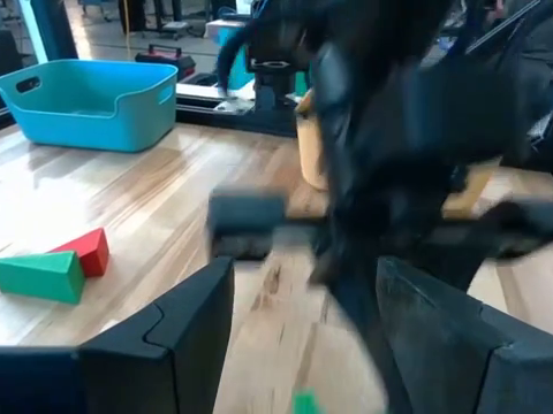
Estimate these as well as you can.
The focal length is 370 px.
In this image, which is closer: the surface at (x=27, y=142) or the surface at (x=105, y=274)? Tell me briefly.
Pretty sure it's the surface at (x=105, y=274).

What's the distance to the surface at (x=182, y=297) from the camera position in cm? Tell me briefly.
Close to 7.7 cm.

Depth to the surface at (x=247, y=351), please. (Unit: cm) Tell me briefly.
I'd say 23.4 cm.

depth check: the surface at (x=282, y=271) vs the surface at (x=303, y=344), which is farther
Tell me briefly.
My answer is the surface at (x=282, y=271).

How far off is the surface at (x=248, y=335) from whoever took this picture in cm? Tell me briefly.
It's about 24.4 cm away.

